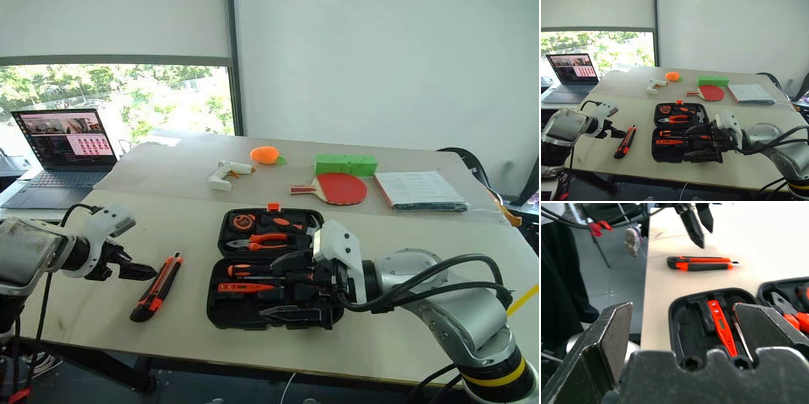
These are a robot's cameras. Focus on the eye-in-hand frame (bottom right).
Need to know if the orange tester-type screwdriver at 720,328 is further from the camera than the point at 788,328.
Yes

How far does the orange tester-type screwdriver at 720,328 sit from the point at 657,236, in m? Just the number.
0.303

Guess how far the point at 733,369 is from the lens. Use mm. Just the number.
47

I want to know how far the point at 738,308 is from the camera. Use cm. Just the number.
10.0

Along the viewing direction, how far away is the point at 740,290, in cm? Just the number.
26.6

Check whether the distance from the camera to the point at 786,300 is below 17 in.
Yes

